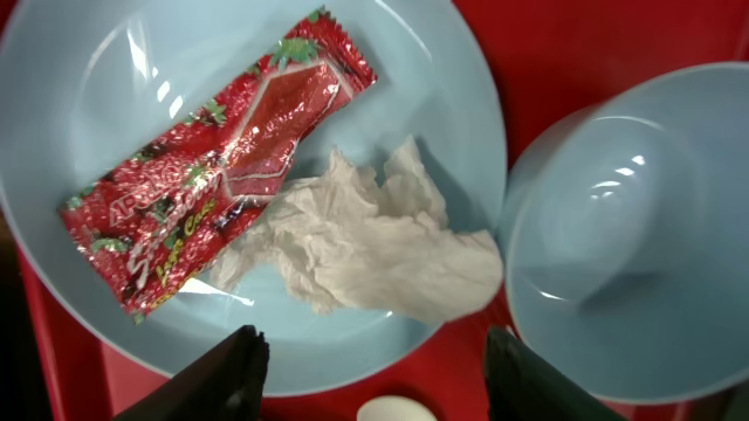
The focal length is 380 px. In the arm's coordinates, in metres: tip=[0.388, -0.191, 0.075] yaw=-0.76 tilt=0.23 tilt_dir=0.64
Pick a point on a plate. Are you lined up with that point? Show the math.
Plate: at (115, 64)
Going straight down, the gripper lands at: (368, 284)
Offset right in the image ≈ -0.096 m
Offset up in the image ≈ 0.075 m
Image right, in the arm's axes = (cos(yaw), sin(yaw)) = (cos(-0.76), sin(-0.76)) = (0.725, -0.689)
Image up, in the arm's axes = (-sin(yaw), cos(yaw)) = (0.689, 0.725)
Move = offset right × image right + offset up × image up = -0.096 × (0.725, -0.689) + 0.075 × (0.689, 0.725) = (-0.018, 0.121) m
New position = tip + move = (0.388, -0.191) + (-0.018, 0.121) = (0.370, -0.070) m
Distance to move = √((-0.018)² + 0.121²) = 0.122 m
Lined up (within 0.02 m)? 0.122 ≥ 0.02, so no
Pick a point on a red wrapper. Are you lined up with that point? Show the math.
Red wrapper: at (157, 216)
Going straight down, the gripper lands at: (368, 284)
Offset right in the image ≈ -0.082 m
Offset up in the image ≈ 0.018 m
Image right, in the arm's axes = (cos(yaw), sin(yaw)) = (cos(-0.76), sin(-0.76)) = (0.725, -0.689)
Image up, in the arm's axes = (-sin(yaw), cos(yaw)) = (0.689, 0.725)
Move = offset right × image right + offset up × image up = -0.082 × (0.725, -0.689) + 0.018 × (0.689, 0.725) = (-0.047, 0.070) m
New position = tip + move = (0.388, -0.191) + (-0.047, 0.070) = (0.341, -0.121) m
Distance to move = √((-0.047)² + 0.070²) = 0.084 m
Lined up (within 0.02 m)? 0.084 ≥ 0.02, so no
